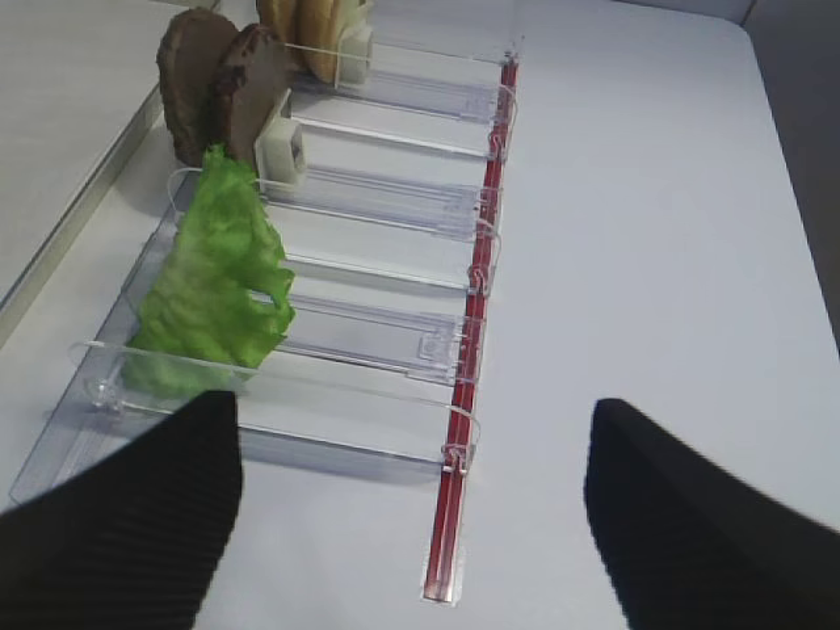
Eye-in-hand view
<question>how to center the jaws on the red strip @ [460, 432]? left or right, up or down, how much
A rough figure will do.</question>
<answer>To aim the arm at the red strip @ [460, 432], jog it 2cm right and 11cm down.</answer>
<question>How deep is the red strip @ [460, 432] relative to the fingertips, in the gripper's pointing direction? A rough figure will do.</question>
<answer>The gripper's remaining advance to be level with the red strip @ [460, 432] is 16cm.</answer>
